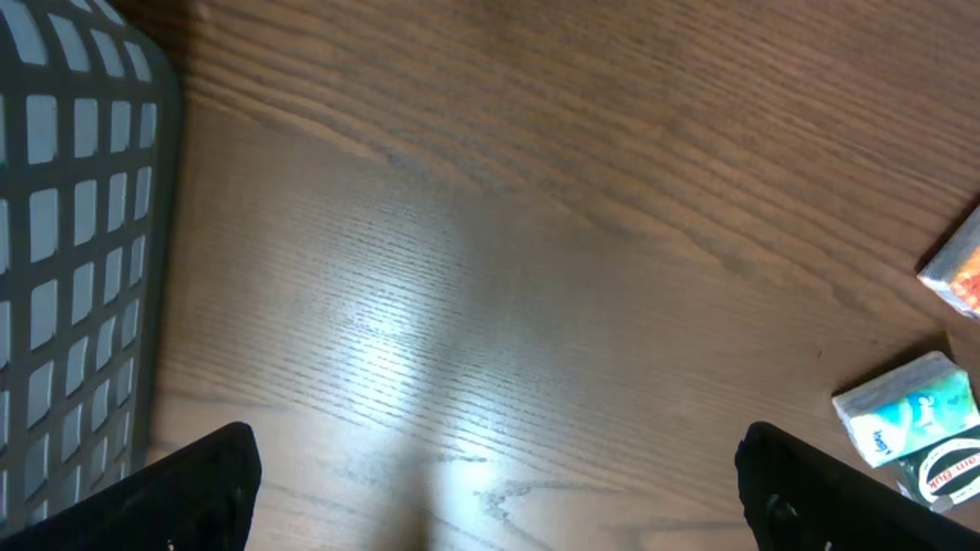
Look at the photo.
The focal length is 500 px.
(1) Robot, how far forward along the approach axis is the dark green packet from your fingertips? No need to be exact.
Solution: 0.18 m
(2) Measure how far the dark green packet sits above or below the gripper's centerline in the wrist view. No need to be exact.
Solution: 0.20 m down
(3) Lateral offset, tool tip to the dark green packet? No need to be exact.
Solution: 0.32 m right
